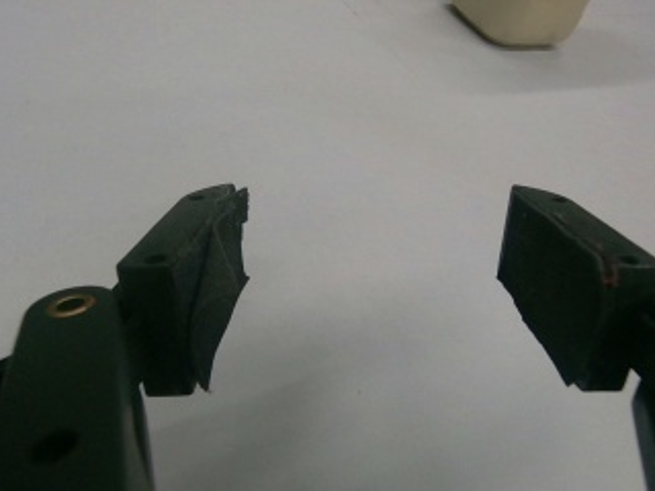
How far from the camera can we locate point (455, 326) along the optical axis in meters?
0.153

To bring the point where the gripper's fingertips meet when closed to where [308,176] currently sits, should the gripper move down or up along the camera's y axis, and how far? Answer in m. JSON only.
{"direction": "up", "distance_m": 0.024}

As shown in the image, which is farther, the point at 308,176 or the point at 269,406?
the point at 308,176

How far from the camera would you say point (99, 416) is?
5.5 centimetres

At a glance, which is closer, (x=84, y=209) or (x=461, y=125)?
(x=84, y=209)

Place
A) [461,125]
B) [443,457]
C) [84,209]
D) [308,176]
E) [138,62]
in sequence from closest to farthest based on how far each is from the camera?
[443,457] → [84,209] → [308,176] → [138,62] → [461,125]

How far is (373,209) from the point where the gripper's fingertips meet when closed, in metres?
0.076

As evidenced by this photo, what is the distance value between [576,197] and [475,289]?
9.3cm

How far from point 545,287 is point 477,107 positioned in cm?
19.1

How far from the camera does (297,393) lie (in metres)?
0.128

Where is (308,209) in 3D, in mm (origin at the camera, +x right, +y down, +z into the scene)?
(-7, -14, 175)

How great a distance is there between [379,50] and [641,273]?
0.239 m

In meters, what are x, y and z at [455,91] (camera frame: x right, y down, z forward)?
(0.076, -0.092, 0.259)

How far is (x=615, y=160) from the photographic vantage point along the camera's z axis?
24.6 cm

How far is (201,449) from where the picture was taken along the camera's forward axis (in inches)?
4.49

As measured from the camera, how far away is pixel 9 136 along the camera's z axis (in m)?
0.170

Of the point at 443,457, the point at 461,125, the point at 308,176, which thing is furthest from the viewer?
the point at 461,125

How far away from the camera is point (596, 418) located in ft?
0.457

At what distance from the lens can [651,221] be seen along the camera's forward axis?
0.704 ft

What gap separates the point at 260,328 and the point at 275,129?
0.101 m

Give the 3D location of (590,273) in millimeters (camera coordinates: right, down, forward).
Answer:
(46, 5, 76)

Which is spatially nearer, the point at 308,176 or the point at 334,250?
the point at 334,250

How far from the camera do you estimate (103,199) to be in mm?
160

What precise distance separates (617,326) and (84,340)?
8.6cm

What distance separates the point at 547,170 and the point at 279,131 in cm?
13.8

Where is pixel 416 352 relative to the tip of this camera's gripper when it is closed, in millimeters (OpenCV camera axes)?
(19, 39, 36)

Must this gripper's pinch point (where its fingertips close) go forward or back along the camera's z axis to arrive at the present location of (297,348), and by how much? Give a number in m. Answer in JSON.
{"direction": "forward", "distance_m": 0.030}
